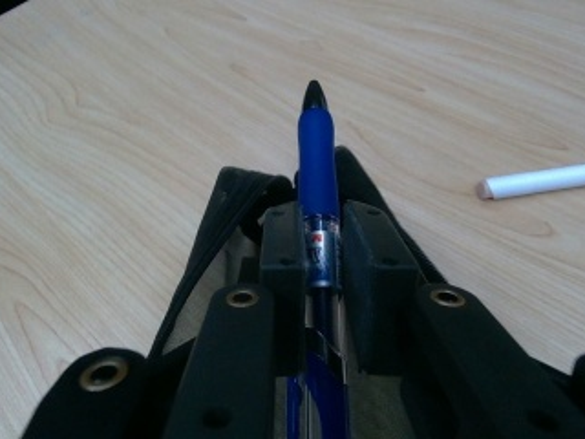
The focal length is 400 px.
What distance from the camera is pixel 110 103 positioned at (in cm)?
31.2

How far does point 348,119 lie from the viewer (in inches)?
10.99

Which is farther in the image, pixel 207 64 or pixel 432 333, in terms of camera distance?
pixel 207 64

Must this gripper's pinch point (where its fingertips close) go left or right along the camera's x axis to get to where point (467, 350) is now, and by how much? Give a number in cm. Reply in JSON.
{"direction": "right", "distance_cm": 2.0}

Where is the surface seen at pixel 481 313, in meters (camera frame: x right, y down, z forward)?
(0.032, 0.016, 0.068)

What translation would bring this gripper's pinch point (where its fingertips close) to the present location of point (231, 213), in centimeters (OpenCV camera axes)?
(-3.1, -0.9, 4.9)

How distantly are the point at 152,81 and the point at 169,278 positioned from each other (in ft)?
0.599

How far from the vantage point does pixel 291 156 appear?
10.43 inches

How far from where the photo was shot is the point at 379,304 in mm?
77

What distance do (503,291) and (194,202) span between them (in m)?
0.183

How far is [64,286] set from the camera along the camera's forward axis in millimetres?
228

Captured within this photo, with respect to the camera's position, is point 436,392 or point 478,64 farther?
point 478,64

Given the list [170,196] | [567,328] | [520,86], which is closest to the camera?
[567,328]

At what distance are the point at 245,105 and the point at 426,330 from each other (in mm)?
258

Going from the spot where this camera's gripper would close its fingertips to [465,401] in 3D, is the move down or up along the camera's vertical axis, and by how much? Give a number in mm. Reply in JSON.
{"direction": "down", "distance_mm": 18}

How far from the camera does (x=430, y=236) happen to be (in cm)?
22.5

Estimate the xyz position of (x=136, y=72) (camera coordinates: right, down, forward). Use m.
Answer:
(-0.132, -0.124, 0.331)

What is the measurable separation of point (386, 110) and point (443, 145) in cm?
4.8

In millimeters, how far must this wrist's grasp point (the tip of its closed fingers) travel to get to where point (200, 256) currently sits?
54

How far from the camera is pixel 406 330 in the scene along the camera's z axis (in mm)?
76

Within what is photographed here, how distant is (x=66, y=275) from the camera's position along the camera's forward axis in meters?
0.231

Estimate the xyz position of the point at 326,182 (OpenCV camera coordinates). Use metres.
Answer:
(0.010, -0.011, 0.115)

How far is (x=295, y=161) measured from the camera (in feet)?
0.859

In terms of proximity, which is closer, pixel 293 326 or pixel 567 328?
pixel 293 326

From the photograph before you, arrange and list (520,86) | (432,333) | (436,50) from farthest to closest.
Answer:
(436,50) → (520,86) → (432,333)

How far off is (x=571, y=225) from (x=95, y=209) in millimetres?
284

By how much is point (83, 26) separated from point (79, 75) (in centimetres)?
8.0
